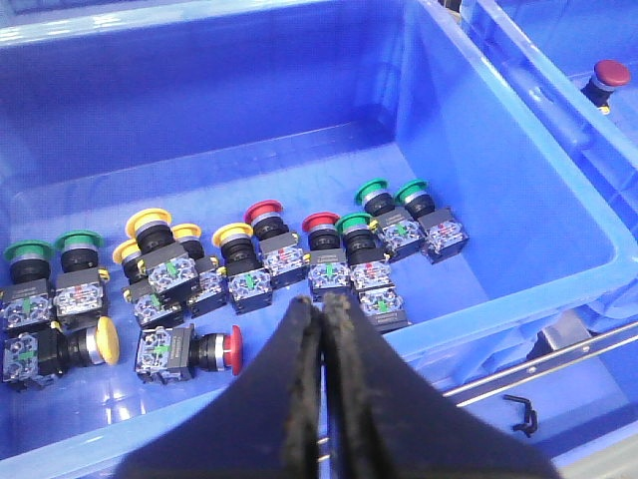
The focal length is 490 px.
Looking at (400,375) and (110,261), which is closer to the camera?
(400,375)

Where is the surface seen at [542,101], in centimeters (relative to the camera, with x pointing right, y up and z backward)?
(17.8, 9.2, -39.3)

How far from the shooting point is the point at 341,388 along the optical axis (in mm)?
79

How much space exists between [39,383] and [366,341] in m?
0.37

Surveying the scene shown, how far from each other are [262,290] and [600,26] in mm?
500

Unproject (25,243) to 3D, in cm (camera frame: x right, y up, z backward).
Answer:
(-24.3, -2.2, -40.8)

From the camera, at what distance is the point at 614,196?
14.07 inches

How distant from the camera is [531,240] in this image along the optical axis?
36.6cm

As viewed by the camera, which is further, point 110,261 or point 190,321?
point 110,261

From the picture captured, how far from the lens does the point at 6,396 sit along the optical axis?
1.179 ft

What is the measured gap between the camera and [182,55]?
422 millimetres

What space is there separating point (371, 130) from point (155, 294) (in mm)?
299

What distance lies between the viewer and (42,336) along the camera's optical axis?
37.1 cm

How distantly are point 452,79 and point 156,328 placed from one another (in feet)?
1.04

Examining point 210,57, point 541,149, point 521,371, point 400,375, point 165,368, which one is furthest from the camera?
point 210,57

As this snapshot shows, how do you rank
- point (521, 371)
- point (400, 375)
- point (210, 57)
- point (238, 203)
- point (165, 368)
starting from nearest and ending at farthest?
point (400, 375) < point (165, 368) < point (521, 371) < point (210, 57) < point (238, 203)

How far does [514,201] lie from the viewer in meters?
0.38

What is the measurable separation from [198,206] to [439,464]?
0.46m

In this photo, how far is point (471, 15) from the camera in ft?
1.50

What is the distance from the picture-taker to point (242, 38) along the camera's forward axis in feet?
1.41

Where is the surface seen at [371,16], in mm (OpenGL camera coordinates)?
(48, 186, -456)

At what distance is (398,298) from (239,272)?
0.14m

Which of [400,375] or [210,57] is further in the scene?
[210,57]
